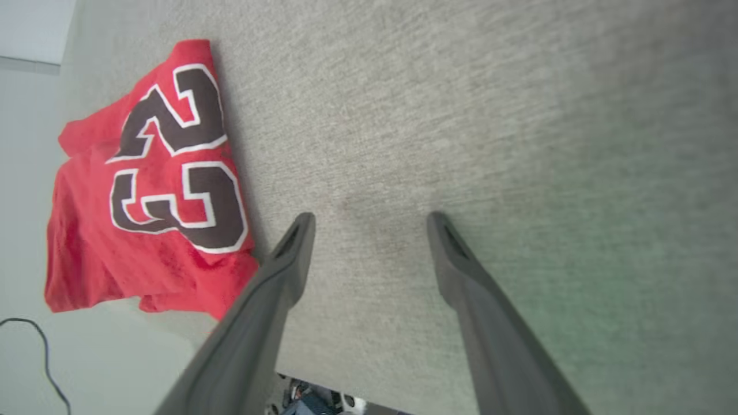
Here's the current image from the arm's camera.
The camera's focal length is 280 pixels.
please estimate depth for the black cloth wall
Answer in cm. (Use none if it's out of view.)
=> none
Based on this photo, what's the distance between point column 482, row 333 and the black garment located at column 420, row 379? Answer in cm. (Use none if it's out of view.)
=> none
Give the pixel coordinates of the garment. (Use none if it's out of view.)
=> column 156, row 191
